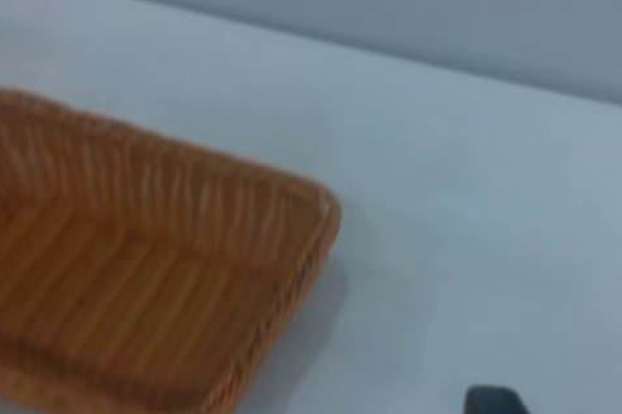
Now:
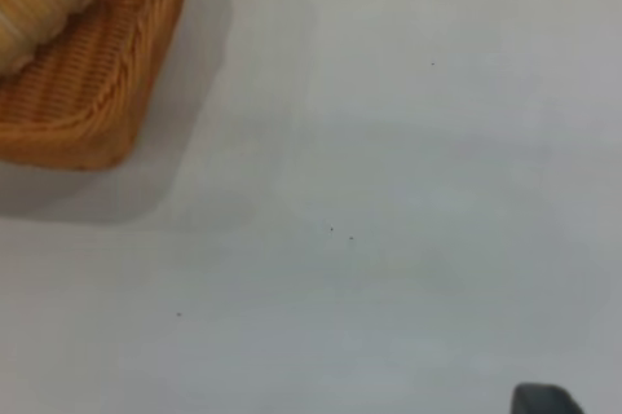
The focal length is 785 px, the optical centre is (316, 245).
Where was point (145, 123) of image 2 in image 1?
[245, 390]
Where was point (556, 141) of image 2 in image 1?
out of view
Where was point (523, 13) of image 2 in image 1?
out of view
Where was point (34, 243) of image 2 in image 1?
out of view
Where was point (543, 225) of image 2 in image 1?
out of view
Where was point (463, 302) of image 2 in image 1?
out of view
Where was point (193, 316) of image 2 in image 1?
out of view
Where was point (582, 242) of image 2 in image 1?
out of view
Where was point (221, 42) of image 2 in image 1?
[332, 319]
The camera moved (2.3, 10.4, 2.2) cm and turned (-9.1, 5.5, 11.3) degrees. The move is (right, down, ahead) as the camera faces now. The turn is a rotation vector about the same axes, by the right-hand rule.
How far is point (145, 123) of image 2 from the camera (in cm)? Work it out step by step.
Match in image 1: (245, 390)
Lens distortion: small
Without the rotation = (245, 390) rotated by (9.1, -5.5, -11.3) degrees = (188, 284)
Disparity in y = 284 - 123 = 161 px
Pixels from centre = 284 - 245 = 39 px
Depth = (focal length * move down - pixels from centre * move ahead) / disparity = (785 * 10.4 - 39 * 2.2) / 161 = (8164 - 85.8) / 161 = 8078.2 / 161 = 50.2 cm
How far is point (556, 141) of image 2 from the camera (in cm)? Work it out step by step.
Match in image 1: out of view, so can't triangulate
Depth by eye ≈ 48.2 cm
